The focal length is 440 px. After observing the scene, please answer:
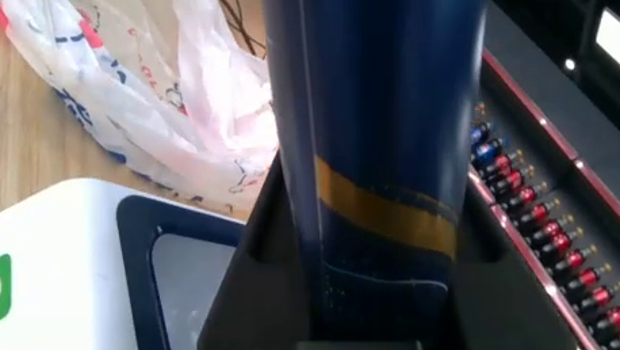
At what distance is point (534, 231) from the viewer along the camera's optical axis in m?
1.928

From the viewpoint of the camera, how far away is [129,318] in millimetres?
122

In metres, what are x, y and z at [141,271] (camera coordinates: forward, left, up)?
(0.134, 0.050, -0.028)

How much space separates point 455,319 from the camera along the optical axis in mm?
70

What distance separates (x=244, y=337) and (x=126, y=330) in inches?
2.59

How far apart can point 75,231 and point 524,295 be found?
11.6 cm

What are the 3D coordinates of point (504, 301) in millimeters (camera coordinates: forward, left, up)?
(71, -32, -20)

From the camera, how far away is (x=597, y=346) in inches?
66.10

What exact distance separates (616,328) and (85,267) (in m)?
2.090

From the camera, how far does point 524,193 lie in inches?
79.36

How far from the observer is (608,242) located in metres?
1.836

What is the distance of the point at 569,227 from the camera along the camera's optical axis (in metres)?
1.902

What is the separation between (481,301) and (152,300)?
96mm

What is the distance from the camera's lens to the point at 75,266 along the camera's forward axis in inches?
4.83

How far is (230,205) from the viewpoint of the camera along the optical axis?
0.316m

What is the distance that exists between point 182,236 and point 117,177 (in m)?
0.147

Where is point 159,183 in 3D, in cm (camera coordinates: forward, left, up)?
(27.8, 9.3, -0.5)
